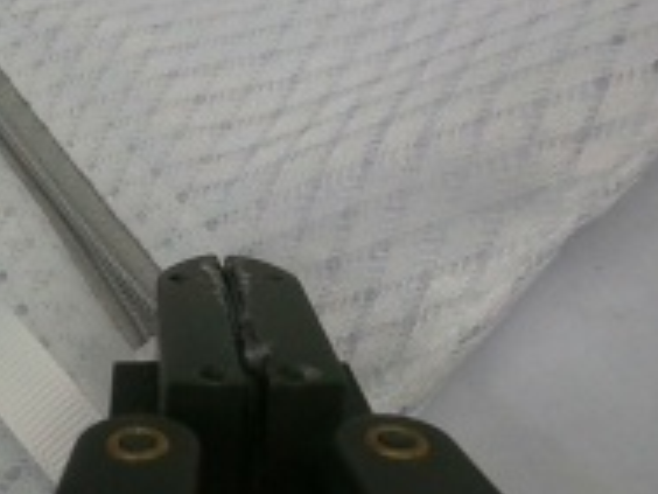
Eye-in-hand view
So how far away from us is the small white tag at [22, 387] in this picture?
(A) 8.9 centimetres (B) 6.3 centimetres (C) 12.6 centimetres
(A)
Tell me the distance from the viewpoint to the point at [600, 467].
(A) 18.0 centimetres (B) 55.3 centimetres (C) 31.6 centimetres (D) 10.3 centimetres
(D)
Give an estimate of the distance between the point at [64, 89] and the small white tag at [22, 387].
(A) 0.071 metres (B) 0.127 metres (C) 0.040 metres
(A)
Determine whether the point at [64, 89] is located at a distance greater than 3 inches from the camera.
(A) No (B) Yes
(B)
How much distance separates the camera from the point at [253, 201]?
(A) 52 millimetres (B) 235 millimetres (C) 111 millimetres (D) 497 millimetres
(C)
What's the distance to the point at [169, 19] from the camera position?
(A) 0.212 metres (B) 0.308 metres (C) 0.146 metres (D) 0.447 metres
(C)
